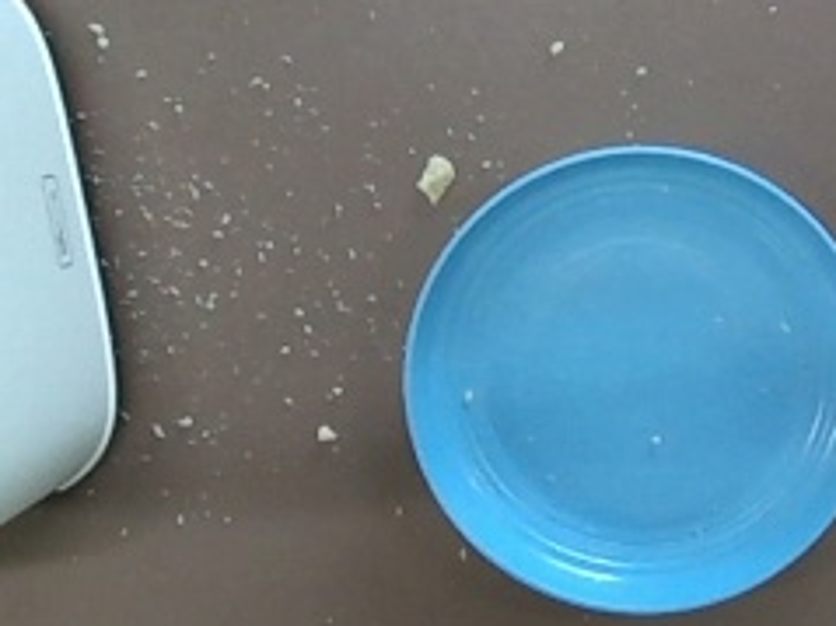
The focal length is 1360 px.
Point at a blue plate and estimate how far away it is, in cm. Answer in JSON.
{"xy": [641, 351], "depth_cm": 58.2}
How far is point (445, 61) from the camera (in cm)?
57.7
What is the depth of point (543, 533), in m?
0.586
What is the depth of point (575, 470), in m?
0.588
